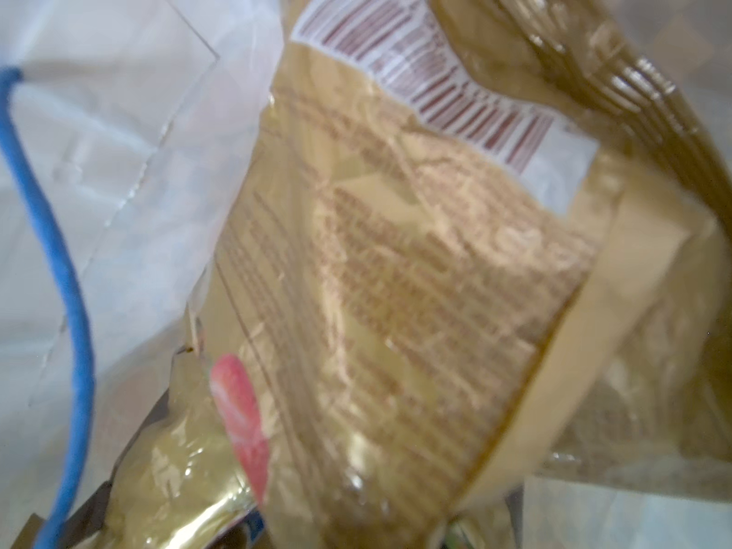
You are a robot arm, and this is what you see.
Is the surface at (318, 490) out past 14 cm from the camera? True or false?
false
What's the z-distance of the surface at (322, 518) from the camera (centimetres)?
6.1 cm
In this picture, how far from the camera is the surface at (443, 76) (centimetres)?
5.7 cm
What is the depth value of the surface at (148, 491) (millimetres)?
98 mm
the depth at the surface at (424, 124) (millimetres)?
55 mm
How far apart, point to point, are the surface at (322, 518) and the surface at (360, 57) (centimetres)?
8.3 cm
